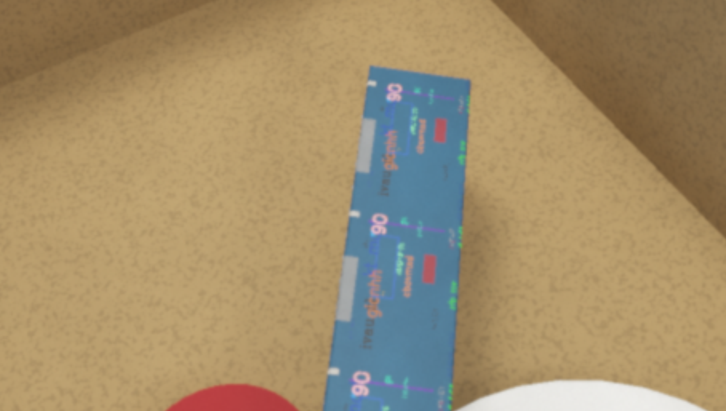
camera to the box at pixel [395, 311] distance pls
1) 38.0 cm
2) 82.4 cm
1
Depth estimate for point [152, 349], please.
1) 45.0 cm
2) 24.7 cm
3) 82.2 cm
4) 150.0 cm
1
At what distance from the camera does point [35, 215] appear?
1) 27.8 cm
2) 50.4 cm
2
